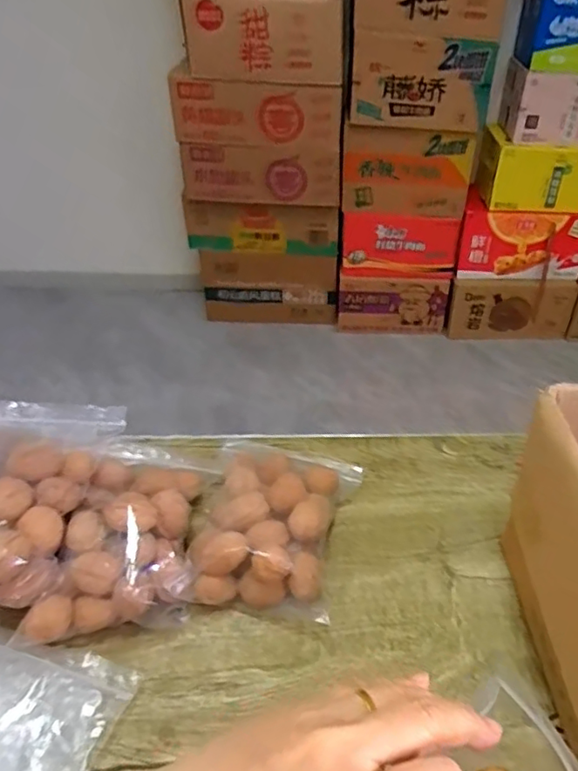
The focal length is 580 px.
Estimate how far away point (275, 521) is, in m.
0.493
